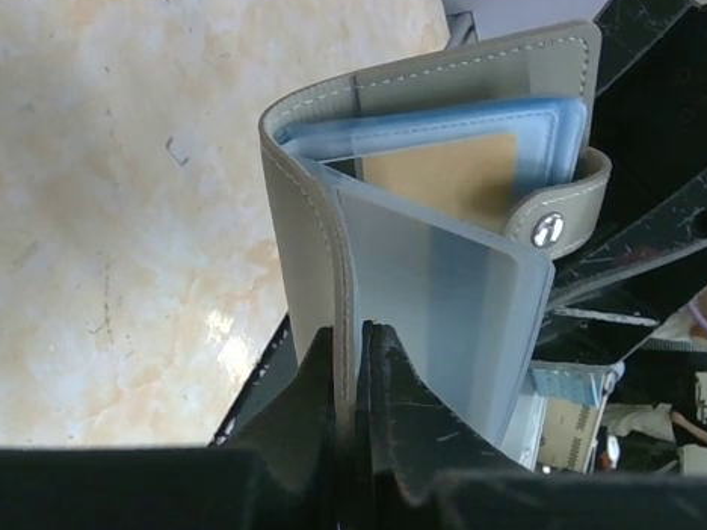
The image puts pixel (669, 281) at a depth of 192 mm.
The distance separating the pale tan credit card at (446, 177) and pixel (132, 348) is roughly 185 mm.
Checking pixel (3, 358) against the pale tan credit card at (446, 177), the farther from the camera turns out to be pixel (3, 358).
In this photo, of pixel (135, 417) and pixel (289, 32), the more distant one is pixel (289, 32).
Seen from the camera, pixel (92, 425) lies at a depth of 263 mm.
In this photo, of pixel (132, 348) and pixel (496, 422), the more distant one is pixel (132, 348).
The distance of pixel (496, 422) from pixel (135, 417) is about 190 mm.
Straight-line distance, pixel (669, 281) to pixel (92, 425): 219 mm.
